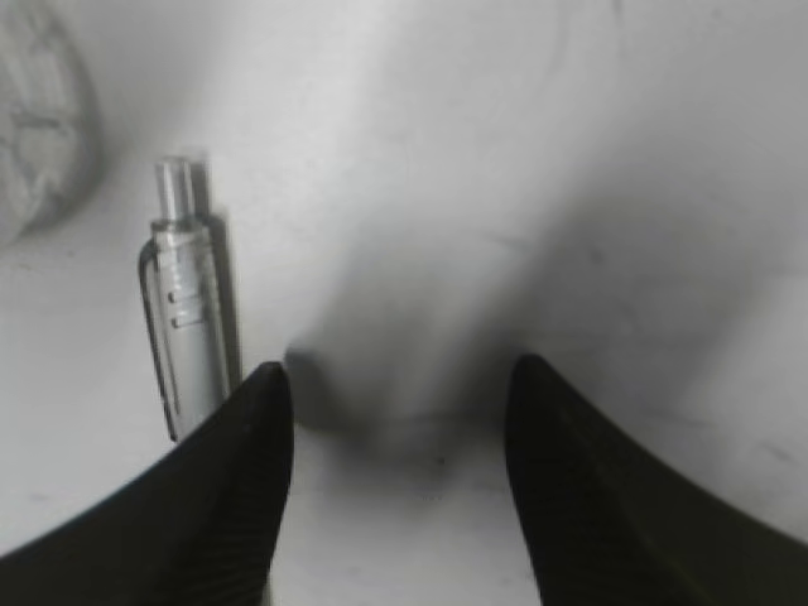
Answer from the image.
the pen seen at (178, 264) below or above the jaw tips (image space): Above.
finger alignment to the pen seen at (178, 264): 1.5 inches left and 1.2 inches up.
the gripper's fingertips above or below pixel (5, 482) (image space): Above.
